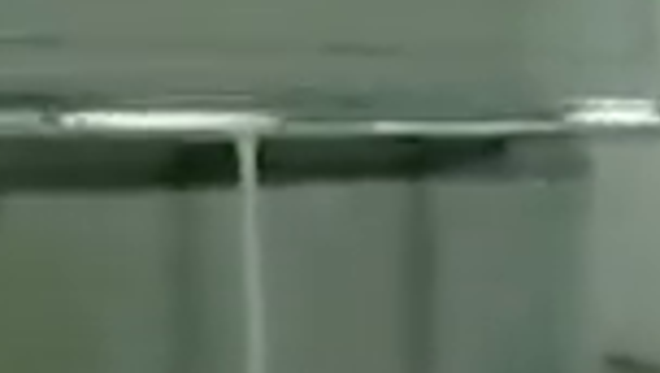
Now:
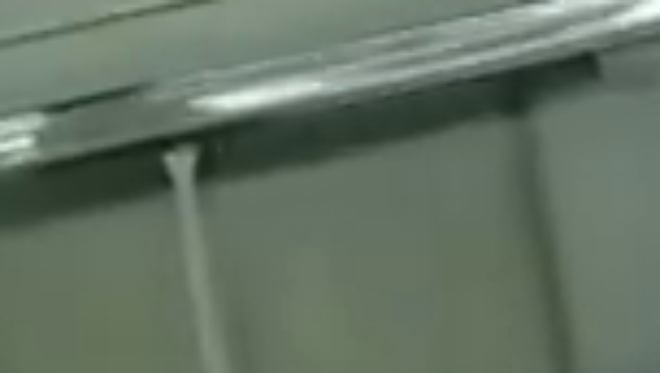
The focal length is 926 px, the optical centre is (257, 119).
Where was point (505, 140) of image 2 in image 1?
[406, 194]
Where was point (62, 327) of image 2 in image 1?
[64, 275]
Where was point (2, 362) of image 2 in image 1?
[7, 297]
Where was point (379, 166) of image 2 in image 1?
[318, 195]
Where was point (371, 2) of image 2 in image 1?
[363, 71]
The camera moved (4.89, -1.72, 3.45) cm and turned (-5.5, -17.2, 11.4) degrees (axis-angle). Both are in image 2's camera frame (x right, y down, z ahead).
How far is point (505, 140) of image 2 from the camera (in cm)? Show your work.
Match in image 1: (406, 194)
Lens distortion: too large to triangulate
Depth ≈ 14.1 cm
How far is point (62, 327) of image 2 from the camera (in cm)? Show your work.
Match in image 1: (64, 275)
Lens distortion: too large to triangulate
Depth ≈ 13.4 cm
